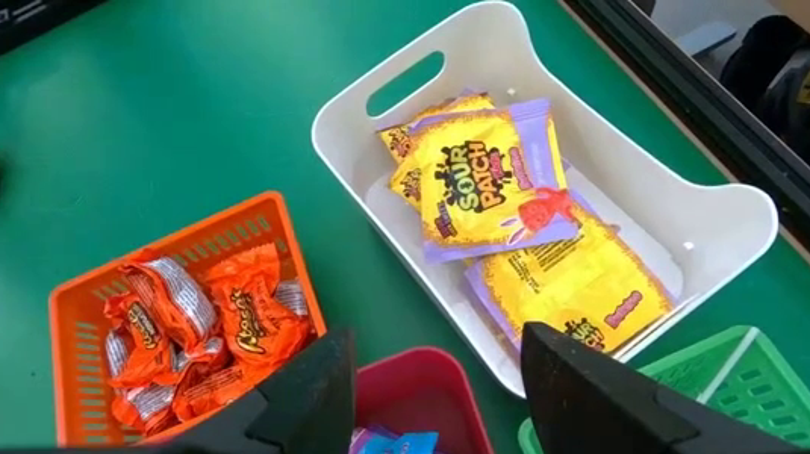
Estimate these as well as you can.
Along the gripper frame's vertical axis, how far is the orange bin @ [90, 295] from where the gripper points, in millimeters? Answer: Down: 63mm.
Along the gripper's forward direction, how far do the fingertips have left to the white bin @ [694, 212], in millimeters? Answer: 134mm.
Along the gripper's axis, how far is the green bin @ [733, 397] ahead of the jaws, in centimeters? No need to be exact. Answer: 10cm.
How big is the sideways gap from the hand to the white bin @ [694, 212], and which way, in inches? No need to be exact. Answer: Right: 5in.
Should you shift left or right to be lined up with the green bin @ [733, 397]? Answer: Right.
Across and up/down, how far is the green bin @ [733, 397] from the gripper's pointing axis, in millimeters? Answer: Right: 153mm, down: 82mm.
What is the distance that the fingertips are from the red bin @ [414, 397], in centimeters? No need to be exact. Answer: 17cm.
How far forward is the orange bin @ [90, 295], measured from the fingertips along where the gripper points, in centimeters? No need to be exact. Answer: 18cm.
